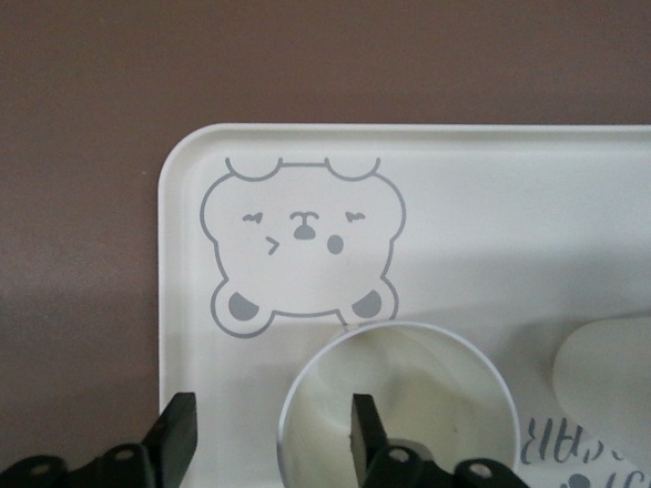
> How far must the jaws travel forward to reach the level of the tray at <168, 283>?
Still 0.049 meters.
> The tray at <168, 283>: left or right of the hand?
Left.
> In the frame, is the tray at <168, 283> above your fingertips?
Yes.
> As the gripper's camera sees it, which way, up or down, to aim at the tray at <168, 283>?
The answer is up.
